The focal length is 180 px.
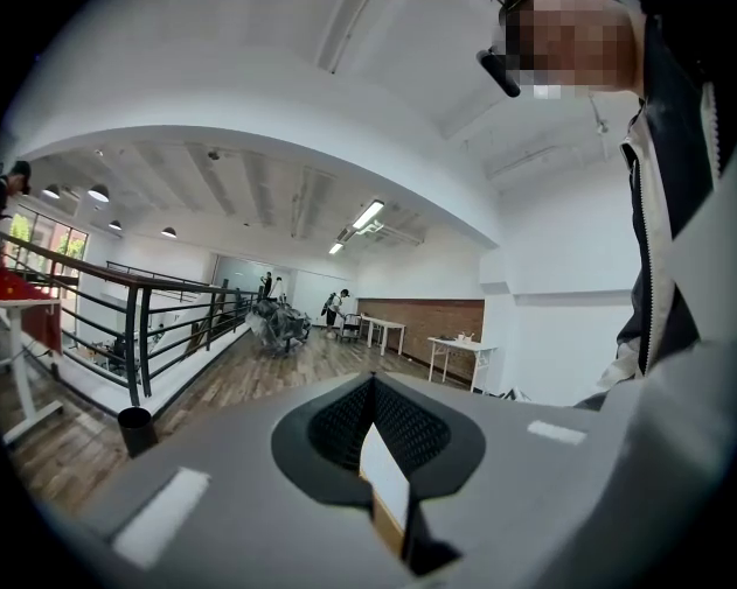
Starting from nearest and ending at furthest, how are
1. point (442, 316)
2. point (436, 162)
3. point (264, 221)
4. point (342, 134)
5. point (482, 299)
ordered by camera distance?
1. point (342, 134)
2. point (436, 162)
3. point (482, 299)
4. point (442, 316)
5. point (264, 221)

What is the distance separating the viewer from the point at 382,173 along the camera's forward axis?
126.6cm

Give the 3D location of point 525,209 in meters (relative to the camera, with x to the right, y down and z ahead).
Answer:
(2.205, -1.186, 1.821)

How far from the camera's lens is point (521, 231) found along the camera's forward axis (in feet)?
6.192

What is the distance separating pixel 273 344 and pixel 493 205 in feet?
13.159

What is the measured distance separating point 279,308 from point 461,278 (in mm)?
4056

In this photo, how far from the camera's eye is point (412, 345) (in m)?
3.933

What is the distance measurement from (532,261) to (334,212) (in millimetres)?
4302

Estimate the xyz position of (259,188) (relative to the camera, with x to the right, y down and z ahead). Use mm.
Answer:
(-2696, -2611, 3526)

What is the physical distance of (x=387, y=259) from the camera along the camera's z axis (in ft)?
17.446

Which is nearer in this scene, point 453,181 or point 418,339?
point 453,181

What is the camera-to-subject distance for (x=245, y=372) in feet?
6.287

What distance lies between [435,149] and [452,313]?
264.5cm

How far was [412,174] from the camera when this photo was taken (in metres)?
1.406

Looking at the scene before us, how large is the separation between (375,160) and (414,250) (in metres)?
3.192

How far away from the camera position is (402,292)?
175.54 inches

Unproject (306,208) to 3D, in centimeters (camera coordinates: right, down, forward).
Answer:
(-163.3, -226.7, 418.7)

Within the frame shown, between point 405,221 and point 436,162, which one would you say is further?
point 405,221

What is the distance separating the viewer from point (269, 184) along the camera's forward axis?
338.1cm

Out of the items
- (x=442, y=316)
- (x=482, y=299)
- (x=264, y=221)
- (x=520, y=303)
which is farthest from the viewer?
(x=264, y=221)

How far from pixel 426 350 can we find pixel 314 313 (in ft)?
12.962

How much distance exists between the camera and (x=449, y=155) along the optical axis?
166.3 centimetres
